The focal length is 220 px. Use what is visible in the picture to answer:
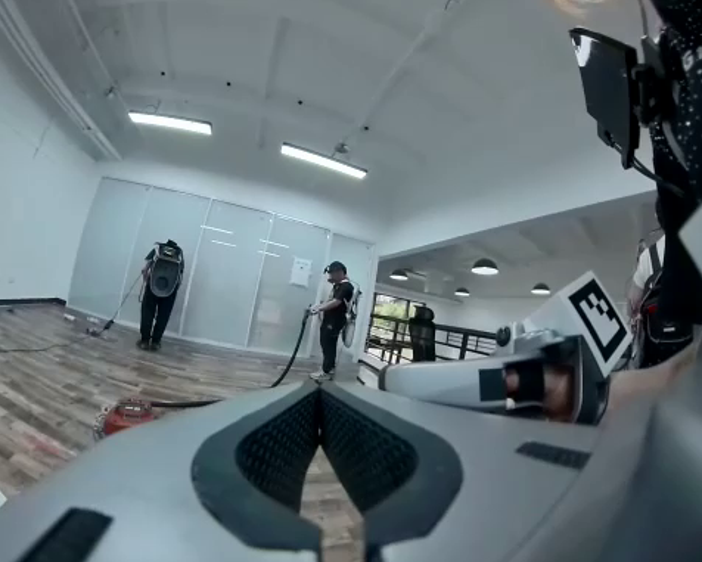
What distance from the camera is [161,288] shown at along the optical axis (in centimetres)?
222.1

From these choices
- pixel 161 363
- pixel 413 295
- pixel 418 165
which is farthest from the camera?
pixel 413 295

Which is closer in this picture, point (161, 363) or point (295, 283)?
point (161, 363)

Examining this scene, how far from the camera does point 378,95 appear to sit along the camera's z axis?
2362 millimetres

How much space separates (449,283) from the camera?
6.887 metres

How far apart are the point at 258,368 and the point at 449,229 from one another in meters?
3.375

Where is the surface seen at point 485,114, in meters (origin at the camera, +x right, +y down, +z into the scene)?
(2.028, -2.339, 2.544)

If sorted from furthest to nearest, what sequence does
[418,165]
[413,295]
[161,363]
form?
[413,295] > [418,165] > [161,363]

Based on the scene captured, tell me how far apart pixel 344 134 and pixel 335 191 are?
1.236m

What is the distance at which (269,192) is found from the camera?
12.309 ft

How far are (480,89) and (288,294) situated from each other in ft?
14.168

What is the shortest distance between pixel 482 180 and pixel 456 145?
0.919 meters

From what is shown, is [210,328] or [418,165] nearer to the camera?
[210,328]

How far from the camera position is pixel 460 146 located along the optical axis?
9.851 feet

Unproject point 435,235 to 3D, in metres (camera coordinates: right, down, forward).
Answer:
(1.330, -0.698, 3.381)

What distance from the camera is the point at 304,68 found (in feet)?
7.180

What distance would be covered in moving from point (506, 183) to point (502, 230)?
570mm

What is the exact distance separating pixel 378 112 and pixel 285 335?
401.1 centimetres

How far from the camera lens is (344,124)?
10.382 feet

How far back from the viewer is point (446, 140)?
322.6 centimetres

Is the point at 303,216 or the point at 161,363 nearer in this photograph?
the point at 161,363

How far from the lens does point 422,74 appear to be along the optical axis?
7.133 ft

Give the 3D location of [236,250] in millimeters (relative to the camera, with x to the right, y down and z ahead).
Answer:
(-1967, -531, 3498)
